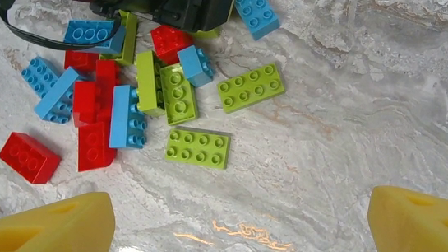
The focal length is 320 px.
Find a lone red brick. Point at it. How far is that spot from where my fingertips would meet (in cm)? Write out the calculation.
Where the fingertips would meet: at (240, 204), depth ≈ 9.3 cm
Lone red brick: at (29, 156), depth ≈ 35.3 cm
Ahead = object depth - fingertip depth = 35.3 - 9.3 = 26.0 cm
Right of the fingertips ≈ -23.2 cm
Down from the fingertips ≈ 4.7 cm
Total distance = sqrt(ahead^2 + right^2 + down^2) = sqrt(26.0^2 + (-23.2)^2 + 4.7^2) = 35.2 cm
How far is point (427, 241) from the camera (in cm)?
6.7
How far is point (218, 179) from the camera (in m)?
0.313
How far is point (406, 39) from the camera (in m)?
0.304
